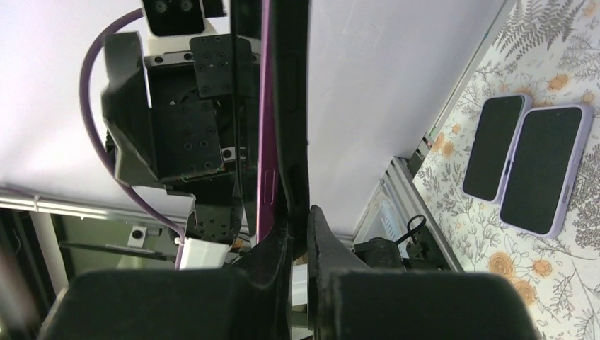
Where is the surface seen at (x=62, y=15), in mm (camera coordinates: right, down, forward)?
(-407, -268, 512)

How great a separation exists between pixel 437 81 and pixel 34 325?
4007mm

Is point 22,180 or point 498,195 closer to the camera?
point 498,195

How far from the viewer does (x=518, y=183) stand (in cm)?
38.1

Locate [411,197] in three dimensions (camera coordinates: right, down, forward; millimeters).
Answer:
(221, 50, 623)

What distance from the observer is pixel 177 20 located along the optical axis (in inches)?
8.98

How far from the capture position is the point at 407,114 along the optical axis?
0.67m

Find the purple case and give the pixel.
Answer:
(265, 106)

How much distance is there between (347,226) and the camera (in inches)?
34.24

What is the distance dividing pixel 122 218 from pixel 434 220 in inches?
28.22

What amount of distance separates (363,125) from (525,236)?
382mm

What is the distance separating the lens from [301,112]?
0.329 feet

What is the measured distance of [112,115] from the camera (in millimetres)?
123

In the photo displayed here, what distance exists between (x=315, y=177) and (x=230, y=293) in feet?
2.38

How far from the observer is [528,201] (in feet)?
1.20

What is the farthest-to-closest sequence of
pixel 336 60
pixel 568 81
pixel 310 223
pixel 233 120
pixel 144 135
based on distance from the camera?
pixel 336 60 > pixel 568 81 > pixel 233 120 > pixel 144 135 > pixel 310 223

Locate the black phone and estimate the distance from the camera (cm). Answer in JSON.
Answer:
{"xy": [290, 106], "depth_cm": 9.8}

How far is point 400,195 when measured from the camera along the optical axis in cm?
66.7

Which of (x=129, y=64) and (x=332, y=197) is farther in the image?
(x=332, y=197)
